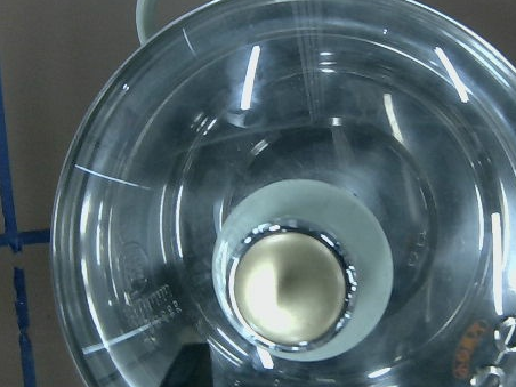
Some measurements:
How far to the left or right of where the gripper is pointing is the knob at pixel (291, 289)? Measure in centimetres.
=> 2.5 cm left
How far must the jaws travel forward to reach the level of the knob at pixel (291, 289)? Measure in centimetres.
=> approximately 1.7 cm
